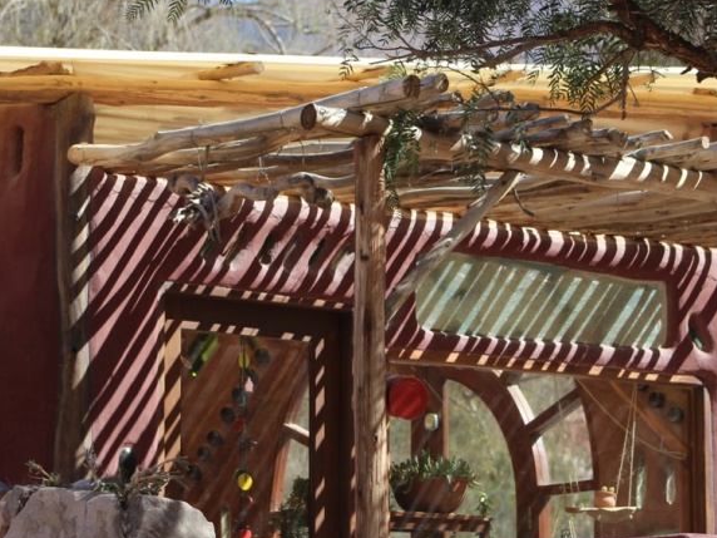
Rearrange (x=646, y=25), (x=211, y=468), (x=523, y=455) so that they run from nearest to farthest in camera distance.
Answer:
(x=646, y=25), (x=211, y=468), (x=523, y=455)

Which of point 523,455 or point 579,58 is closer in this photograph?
point 579,58

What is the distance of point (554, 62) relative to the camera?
14.7 metres

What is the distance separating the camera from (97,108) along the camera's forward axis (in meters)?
19.3

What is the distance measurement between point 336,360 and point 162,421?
6.93 ft

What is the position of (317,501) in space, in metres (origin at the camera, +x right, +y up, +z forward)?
(-0.24, -1.37, 20.30)

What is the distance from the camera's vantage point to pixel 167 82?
60.2 feet

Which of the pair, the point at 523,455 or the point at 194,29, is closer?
the point at 523,455

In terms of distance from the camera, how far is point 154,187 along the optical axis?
1914 centimetres

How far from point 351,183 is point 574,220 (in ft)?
11.9

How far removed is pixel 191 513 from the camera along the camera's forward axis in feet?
52.4

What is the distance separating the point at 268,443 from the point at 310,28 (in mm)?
16514

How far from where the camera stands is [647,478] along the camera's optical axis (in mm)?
23873

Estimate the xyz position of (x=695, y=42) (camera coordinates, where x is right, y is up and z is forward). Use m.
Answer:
(1.65, 1.11, 16.86)

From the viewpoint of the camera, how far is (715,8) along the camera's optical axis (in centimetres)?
1485

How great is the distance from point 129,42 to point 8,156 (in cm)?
1771

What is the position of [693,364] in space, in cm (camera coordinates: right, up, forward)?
(227, -64, 2326)

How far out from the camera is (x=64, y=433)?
59.0 feet

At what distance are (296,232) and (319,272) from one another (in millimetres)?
299

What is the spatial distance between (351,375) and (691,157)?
13.3ft

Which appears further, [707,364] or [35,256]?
[707,364]

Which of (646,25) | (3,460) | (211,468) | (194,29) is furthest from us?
(194,29)

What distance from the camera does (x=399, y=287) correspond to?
15.7 m
